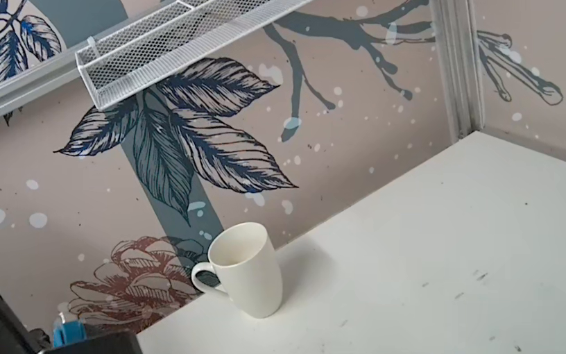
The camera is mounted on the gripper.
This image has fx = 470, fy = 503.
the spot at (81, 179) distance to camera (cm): 63.7
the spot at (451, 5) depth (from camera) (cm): 77.6
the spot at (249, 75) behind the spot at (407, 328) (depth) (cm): 15.4
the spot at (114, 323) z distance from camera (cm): 72.7
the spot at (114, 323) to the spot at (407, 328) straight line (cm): 45.8
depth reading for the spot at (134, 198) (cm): 67.9
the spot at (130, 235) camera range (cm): 69.4
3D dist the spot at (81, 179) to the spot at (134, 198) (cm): 8.1
